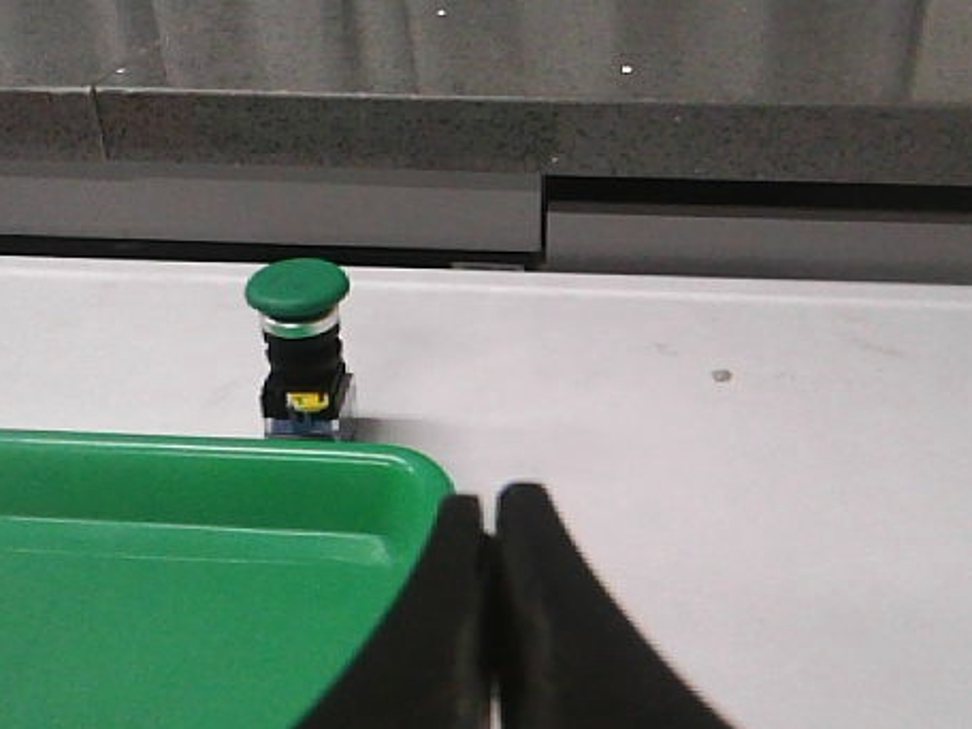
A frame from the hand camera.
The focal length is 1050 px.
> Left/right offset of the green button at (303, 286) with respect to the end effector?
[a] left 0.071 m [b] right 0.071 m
a
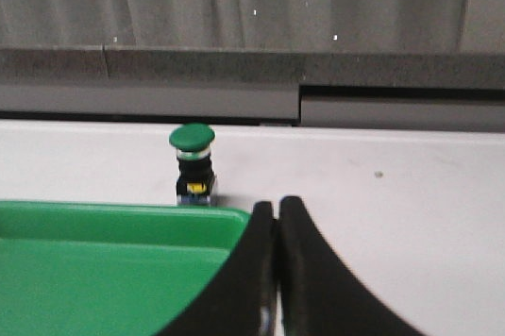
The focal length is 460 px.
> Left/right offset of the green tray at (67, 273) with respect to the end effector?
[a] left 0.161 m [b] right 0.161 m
a
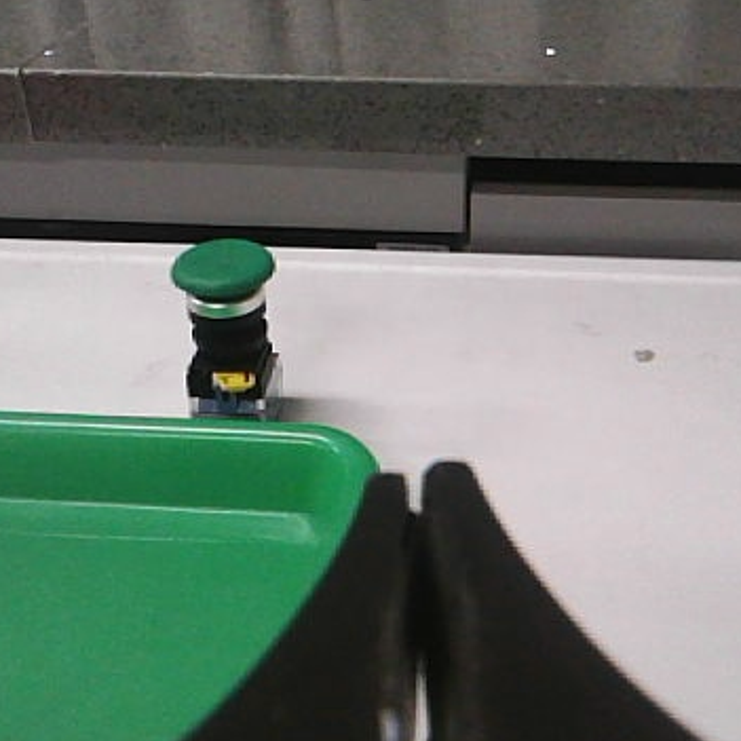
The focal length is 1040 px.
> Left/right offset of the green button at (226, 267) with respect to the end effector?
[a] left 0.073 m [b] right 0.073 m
a
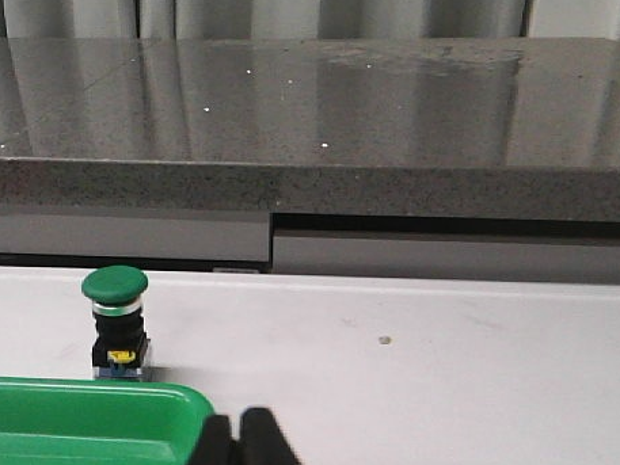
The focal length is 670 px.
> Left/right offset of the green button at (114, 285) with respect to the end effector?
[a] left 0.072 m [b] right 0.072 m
a
